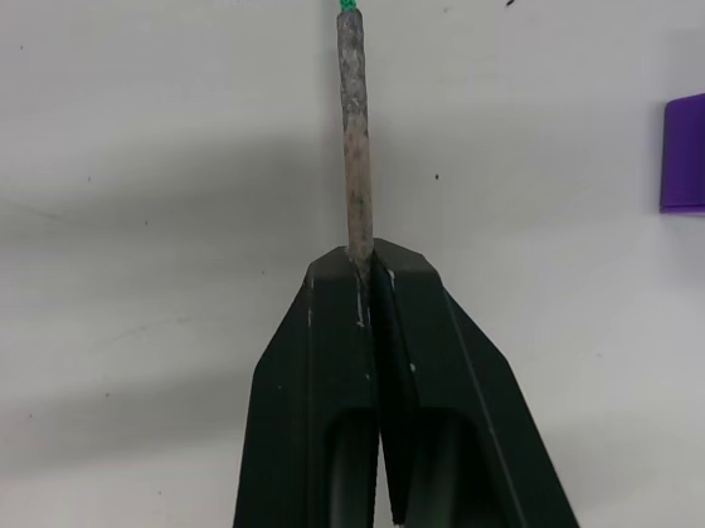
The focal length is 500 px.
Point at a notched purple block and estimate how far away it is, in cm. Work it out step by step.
Position in the image: (688, 154)
Opposite edges: (687, 97), (687, 214)
Span in the image = 214 - 97 = 117 px
Real span ≈ 2.9 cm
Distance = focal length · real span / span in the image = 500 · 2.9 / 117 = 12.4 cm
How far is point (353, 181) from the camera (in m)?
0.099
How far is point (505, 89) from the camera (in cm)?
11.5
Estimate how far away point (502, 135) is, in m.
0.114
